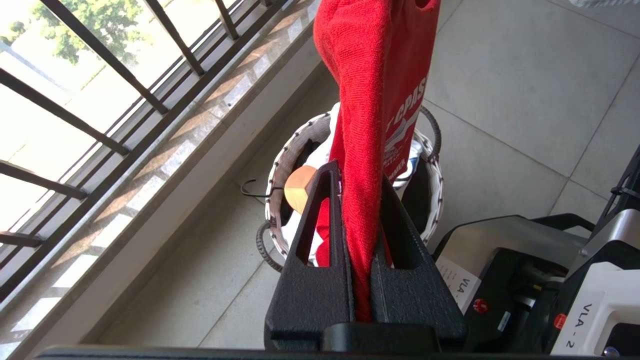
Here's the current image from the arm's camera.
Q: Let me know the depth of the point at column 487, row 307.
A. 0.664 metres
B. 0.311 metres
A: A
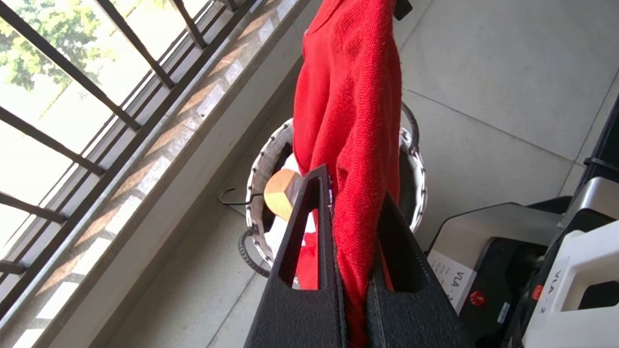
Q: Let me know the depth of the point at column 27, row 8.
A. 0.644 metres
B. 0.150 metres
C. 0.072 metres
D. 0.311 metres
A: A
